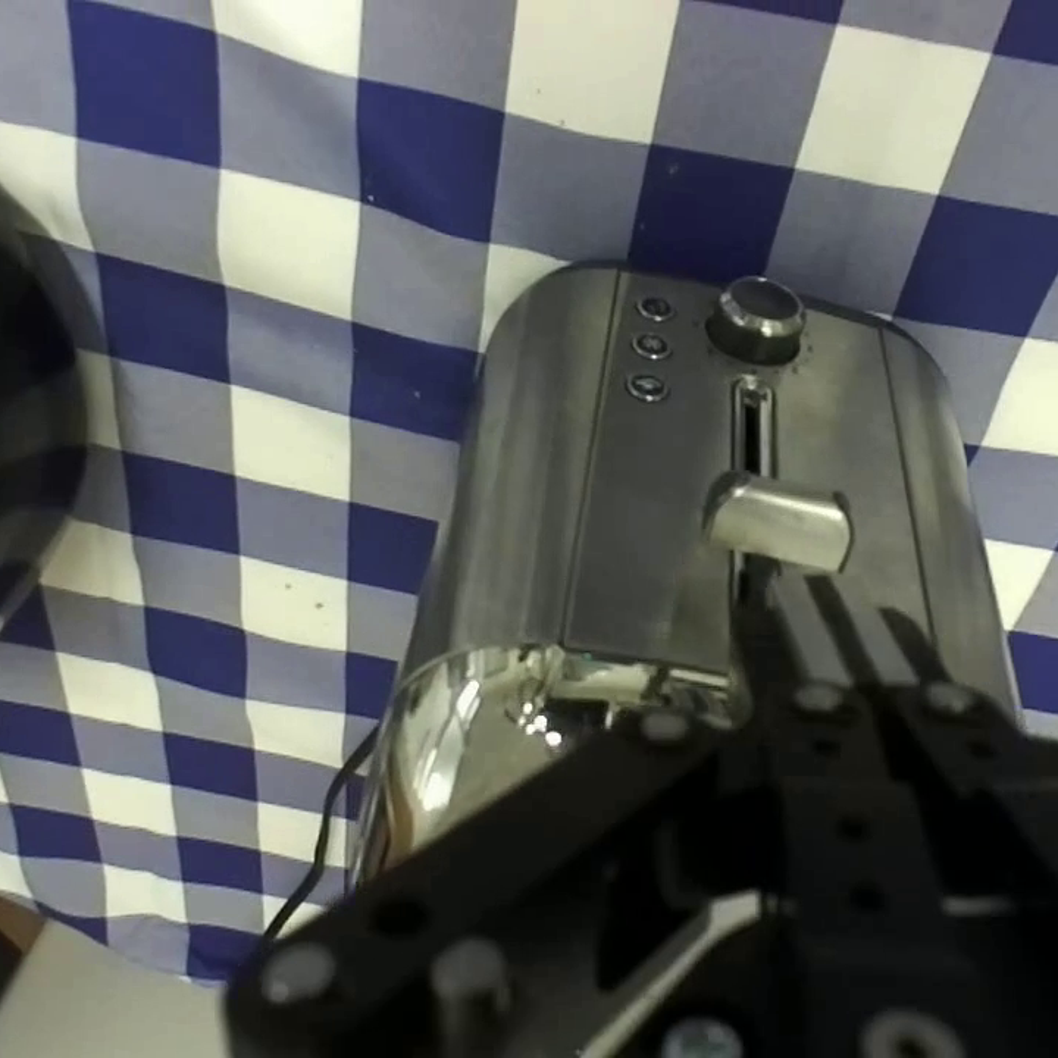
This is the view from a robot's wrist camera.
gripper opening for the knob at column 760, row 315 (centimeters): 2.6
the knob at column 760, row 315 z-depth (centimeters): 29.1
